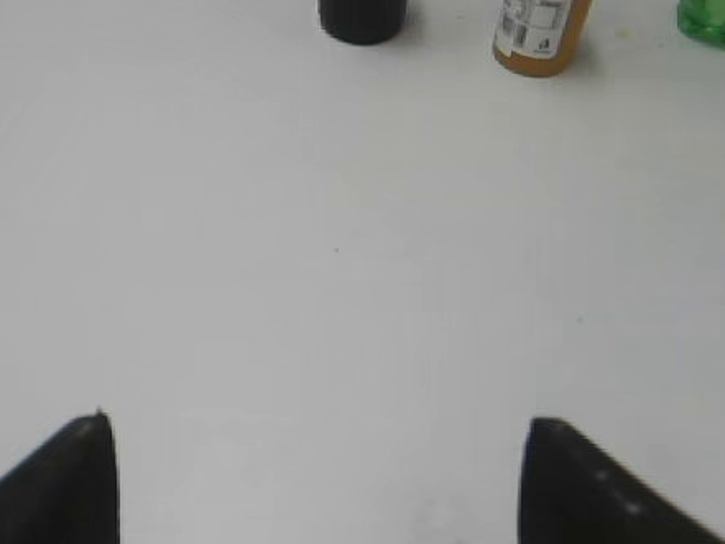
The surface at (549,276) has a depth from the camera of 43 cm.
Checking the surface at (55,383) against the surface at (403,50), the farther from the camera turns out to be the surface at (403,50).
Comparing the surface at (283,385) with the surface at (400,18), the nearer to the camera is the surface at (283,385).
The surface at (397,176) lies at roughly 47 cm from the camera.
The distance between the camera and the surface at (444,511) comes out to 35 cm.
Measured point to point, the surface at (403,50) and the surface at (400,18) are 2 cm apart.
